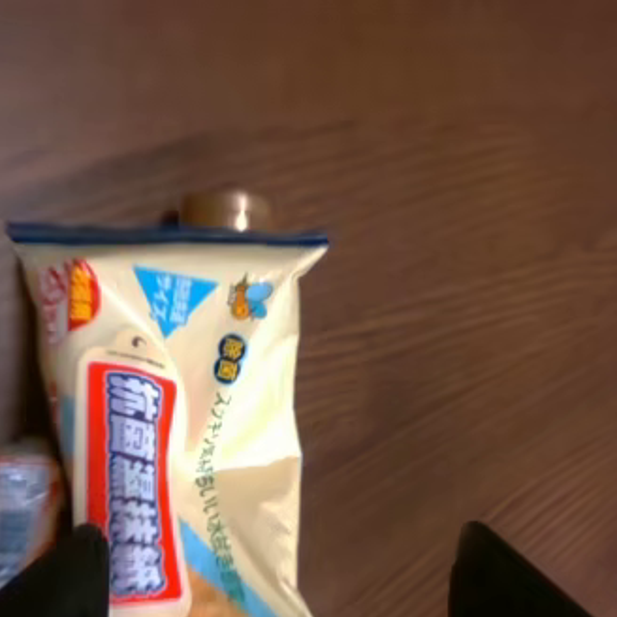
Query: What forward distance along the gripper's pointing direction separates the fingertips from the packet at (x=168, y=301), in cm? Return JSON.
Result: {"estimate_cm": 14.7}
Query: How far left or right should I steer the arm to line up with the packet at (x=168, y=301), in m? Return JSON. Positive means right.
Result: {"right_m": -0.038}
